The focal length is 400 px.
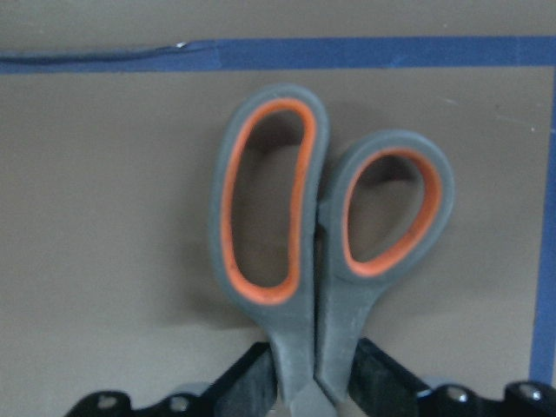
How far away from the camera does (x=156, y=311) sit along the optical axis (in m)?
0.144

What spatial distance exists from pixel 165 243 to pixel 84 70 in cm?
6.2

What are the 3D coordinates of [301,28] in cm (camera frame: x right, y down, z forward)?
(0.7, -5.9, 13.2)

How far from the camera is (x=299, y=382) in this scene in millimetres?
132

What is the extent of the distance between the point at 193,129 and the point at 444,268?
102 millimetres

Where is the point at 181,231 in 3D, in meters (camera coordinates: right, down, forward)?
(-0.034, 0.008, 0.140)

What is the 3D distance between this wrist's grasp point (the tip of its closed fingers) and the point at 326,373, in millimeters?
28

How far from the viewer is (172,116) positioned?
0.134 m

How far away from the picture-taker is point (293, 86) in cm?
13.1

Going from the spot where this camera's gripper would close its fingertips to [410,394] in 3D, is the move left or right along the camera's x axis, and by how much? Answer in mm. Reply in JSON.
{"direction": "right", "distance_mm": 23}

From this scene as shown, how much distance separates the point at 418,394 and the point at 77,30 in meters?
0.147

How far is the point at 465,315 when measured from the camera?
0.151 m

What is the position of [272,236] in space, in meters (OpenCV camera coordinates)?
(-0.002, 0.009, 0.141)

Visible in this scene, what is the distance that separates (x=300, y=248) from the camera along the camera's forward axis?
0.412 ft

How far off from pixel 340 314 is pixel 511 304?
2.76 inches

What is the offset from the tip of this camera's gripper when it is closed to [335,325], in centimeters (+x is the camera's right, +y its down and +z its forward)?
(0.6, -2.0, -3.0)

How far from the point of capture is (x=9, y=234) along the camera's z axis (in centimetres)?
13.7

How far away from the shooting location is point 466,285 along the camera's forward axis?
0.149m

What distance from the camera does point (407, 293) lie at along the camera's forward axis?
148 mm

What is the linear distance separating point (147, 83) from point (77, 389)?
112 mm

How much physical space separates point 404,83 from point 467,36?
0.026 metres
